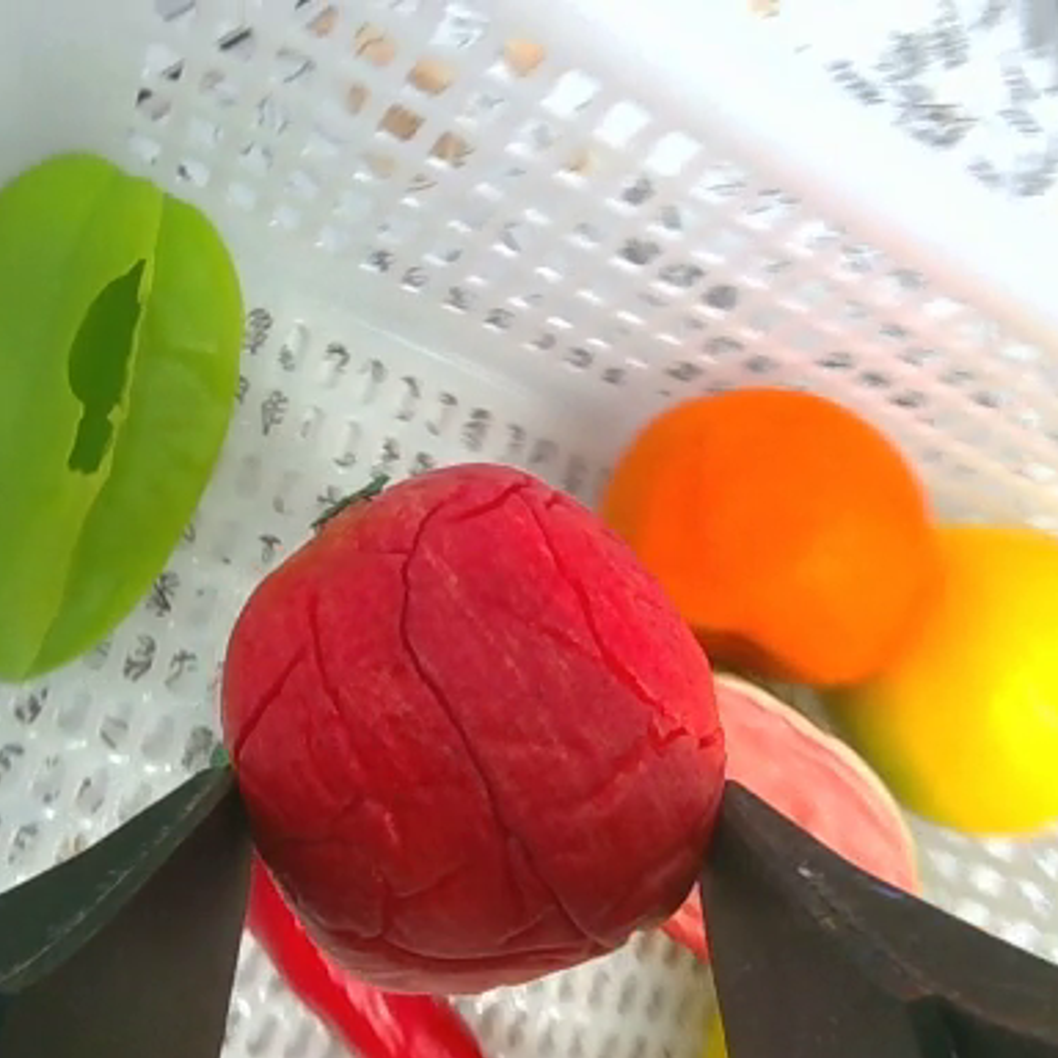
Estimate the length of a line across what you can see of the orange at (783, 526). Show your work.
Real size ≈ 7.4 cm
Opposite edges: (689, 403), (887, 661)
Size in pixels = sqrt((887 - 689)^2 + (661 - 403)^2) = 325 px
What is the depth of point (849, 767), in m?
0.245
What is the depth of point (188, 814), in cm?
12.5
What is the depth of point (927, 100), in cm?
31.0
